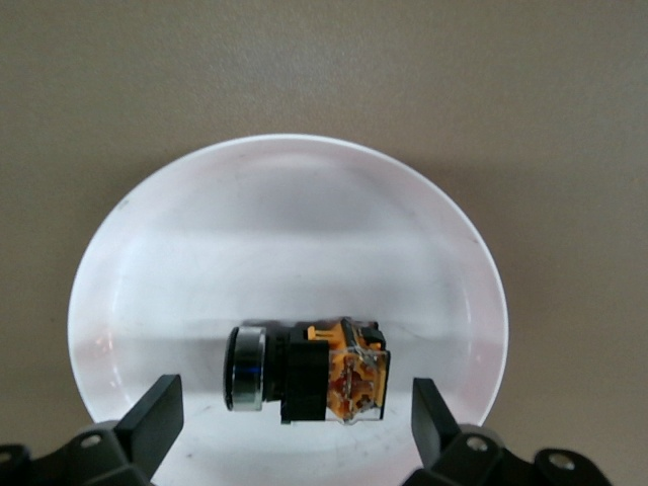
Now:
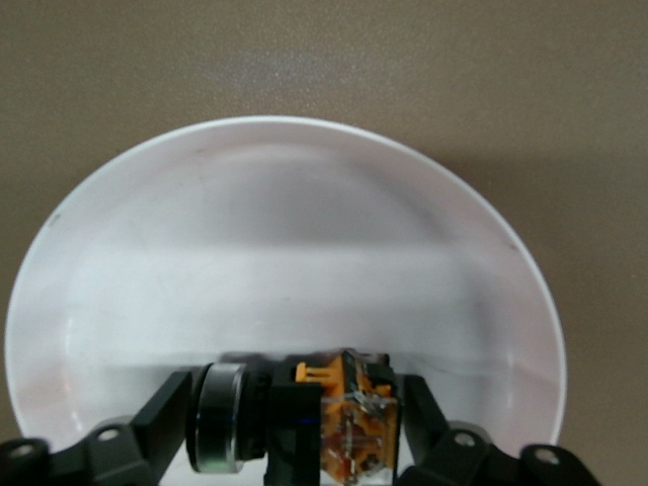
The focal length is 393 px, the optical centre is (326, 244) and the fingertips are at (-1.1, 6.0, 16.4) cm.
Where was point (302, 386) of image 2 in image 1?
[313, 343]
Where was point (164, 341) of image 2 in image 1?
[195, 309]
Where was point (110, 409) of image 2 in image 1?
[143, 366]
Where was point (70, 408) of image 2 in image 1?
[112, 363]
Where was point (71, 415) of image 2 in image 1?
[113, 369]
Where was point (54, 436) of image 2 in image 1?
[98, 388]
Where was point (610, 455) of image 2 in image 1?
[536, 403]
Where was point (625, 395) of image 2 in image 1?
[548, 357]
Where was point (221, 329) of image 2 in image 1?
[243, 300]
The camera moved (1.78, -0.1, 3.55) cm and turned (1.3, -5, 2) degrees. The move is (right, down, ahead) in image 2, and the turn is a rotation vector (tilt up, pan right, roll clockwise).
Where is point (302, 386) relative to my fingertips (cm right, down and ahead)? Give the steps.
Same point in image 1: (313, 343)
Lens distortion: small
With the camera's turn undone = (313, 343) rotated by (-1.3, 5, -2) degrees = (351, 352)
Parallax in x = 351 - 302 = 49 px
Pixels from centre = 351 - 326 = 25 px
Depth = (focal length * move right - pixels from centre * move ahead) / parallax = (393 * 1.78 - 25 * 3.55) / 49 = (699.54 - 88.75) / 49 = 610.79 / 49 = 12.5 cm
Right of the camera = (x - centre x) * depth / focal length = (302 - 326) * 12.5 / 393 = -0.8 cm
Down from the camera = (y - centre y) * depth / focal length = (386 - 244) * 12.5 / 393 = 4.5 cm
Offset = (right, down, depth) - fingertips = (-0.8, 4.5, 12.5) - (-1.1, 6.0, 16.4) = (0.3, -1.5, -3.9) cm
Between the fingers? no
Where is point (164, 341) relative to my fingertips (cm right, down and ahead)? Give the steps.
Same point in image 1: (195, 309)
Lens distortion: small
With the camera's turn undone = (195, 309) rotated by (-1.3, 5, -2) degrees = (234, 320)
Parallax in x = 234 - 164 = 70 px
Pixels from centre = 234 - 326 = -92 px
Depth = (focal length * move right - pixels from centre * move ahead) / parallax = (393 * 1.78 - (-92) * 3.55) / 70 = (699.54 - (-326.6)) / 70 = 1026.14 / 70 = 14.7 cm
Right of the camera = (x - centre x) * depth / focal length = (164 - 326) * 14.7 / 393 = -6.1 cm
Down from the camera = (y - centre y) * depth / focal length = (341 - 244) * 14.7 / 393 = 3.6 cm
Offset = (right, down, depth) - fingertips = (-6.1, 3.6, 14.7) - (-1.1, 6.0, 16.4) = (-5.0, -2.4, -1.7) cm
Between the fingers? no
